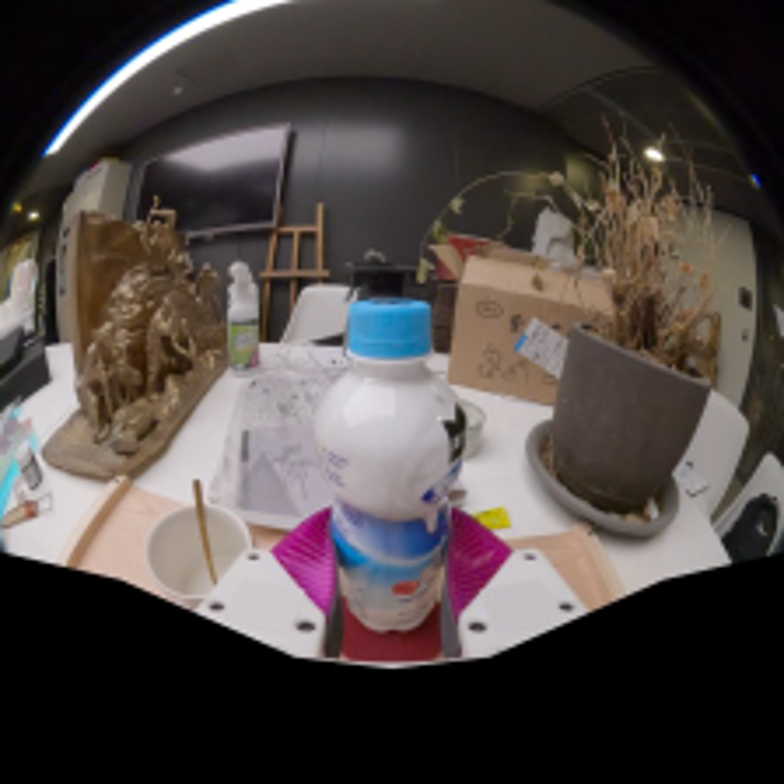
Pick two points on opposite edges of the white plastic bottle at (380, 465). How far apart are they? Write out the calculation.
Real size ≈ 4.4 cm
Opposite edges: (323, 465), (460, 465)
Apparent size = 460 - 323 = 137 px
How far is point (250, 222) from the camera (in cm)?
179.9
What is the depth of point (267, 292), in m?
2.067
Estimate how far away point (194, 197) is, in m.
1.630
